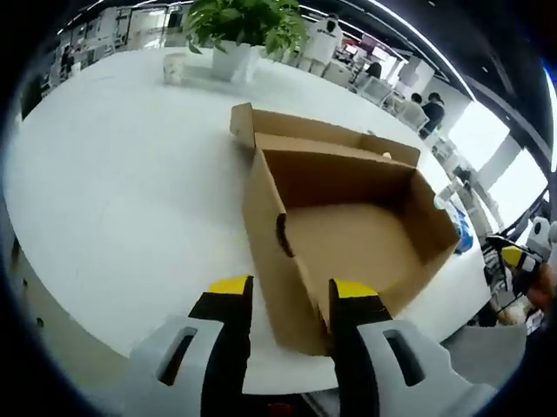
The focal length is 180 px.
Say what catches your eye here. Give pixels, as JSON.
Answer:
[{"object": "white table", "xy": [112, 192]}]

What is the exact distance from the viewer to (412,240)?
279mm

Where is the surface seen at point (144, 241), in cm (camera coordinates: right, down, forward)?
(-14.4, 4.0, 14.3)

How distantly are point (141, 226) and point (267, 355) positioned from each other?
0.181 meters

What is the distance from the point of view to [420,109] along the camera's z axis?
216.0 cm

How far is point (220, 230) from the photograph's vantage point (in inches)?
7.26

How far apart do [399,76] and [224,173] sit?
4144 mm

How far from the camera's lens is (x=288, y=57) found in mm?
2520

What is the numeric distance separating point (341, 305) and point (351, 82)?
3.262m

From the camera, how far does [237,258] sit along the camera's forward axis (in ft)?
0.568

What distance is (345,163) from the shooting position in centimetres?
20.5

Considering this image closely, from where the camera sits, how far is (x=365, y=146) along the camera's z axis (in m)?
0.378

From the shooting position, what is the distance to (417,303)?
20.9cm

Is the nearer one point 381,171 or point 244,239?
point 244,239

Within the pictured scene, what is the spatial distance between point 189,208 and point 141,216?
59mm

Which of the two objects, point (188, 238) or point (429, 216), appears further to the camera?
point (429, 216)

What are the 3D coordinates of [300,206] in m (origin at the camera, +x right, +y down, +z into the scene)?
(0.018, 0.006, 0.238)

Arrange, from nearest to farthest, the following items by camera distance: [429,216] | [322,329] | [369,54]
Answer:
[322,329] < [429,216] < [369,54]
